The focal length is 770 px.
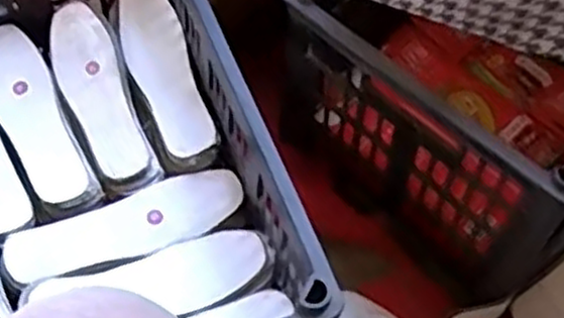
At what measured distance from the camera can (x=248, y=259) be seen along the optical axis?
2.302ft

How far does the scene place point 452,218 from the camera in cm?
82.3

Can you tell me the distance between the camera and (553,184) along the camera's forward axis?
2.159ft

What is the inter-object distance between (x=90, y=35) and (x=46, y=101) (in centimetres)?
8.5

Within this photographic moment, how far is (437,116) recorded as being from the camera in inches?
28.66

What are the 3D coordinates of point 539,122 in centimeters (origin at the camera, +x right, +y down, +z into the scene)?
(29.7, -4.0, 93.5)

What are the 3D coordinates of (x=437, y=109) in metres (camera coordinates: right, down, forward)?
(0.140, -0.043, 0.727)

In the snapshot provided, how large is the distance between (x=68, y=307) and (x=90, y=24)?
53.5 cm

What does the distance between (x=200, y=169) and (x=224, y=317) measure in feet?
0.537

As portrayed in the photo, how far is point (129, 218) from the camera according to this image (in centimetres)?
74.8

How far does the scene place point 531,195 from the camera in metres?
0.691

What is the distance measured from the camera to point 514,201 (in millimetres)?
723

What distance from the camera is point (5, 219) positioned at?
0.761 metres

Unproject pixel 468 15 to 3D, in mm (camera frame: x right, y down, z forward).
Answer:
(164, -125, 719)

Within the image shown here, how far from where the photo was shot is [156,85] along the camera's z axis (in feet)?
2.724
